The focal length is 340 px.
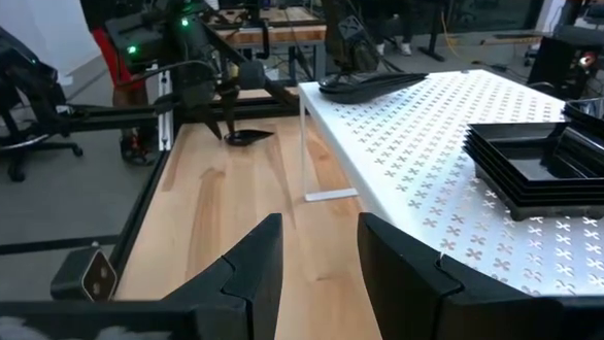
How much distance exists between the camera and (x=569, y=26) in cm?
315.4

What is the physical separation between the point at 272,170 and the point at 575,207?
1.278 ft

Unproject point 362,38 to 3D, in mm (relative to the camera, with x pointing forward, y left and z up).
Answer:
(635, -113, 246)

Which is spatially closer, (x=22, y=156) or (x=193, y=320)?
(x=193, y=320)

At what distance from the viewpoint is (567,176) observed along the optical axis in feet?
0.624

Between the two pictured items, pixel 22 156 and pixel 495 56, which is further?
pixel 495 56

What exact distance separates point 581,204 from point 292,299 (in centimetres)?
22.9

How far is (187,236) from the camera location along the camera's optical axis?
0.382m

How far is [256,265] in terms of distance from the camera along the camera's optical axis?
7.1 cm

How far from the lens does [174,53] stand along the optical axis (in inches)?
20.13

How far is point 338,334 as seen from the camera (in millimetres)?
276

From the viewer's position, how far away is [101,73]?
3.681m

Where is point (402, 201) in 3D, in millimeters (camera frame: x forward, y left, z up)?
(185, -55, -17)

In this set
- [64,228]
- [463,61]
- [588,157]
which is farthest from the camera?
[463,61]

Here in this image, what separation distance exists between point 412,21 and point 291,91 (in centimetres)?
391.6

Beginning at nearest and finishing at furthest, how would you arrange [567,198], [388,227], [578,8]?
[388,227]
[567,198]
[578,8]

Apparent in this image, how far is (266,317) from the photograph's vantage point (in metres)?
0.077

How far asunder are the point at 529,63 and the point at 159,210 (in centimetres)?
444.9

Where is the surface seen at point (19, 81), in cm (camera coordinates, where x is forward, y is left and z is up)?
(56.0, 47.9, 14.9)

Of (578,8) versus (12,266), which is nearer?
(12,266)

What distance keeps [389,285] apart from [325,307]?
230 mm

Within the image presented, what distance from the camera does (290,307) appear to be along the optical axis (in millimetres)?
299

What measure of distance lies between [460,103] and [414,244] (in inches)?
10.40
